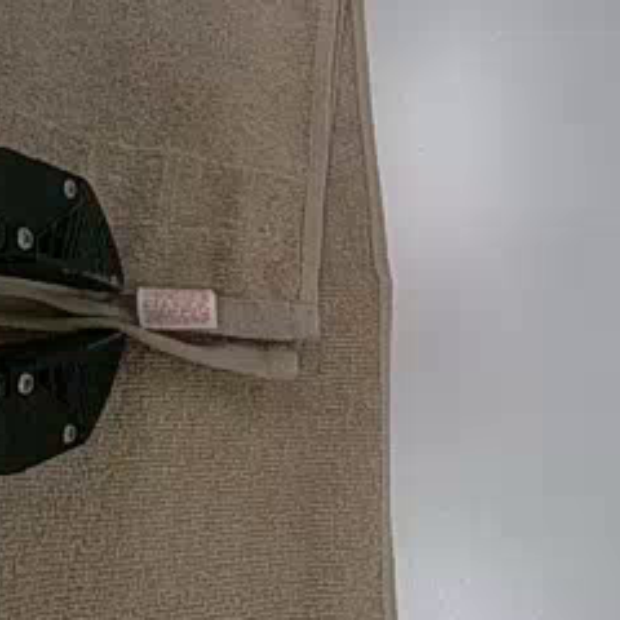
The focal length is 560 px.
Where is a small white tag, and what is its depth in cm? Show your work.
Location: (174, 308)
Edges: (138, 310), (215, 310)
Size in pixels = 215 − 138 = 77 px
Real size ≈ 2.7 cm
Depth = focal length × real size ÷ size in pixels = 560 × 2.7 ÷ 77 = 19.6 cm
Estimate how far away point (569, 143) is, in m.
0.351
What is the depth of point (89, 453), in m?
0.194
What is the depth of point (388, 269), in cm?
26.2
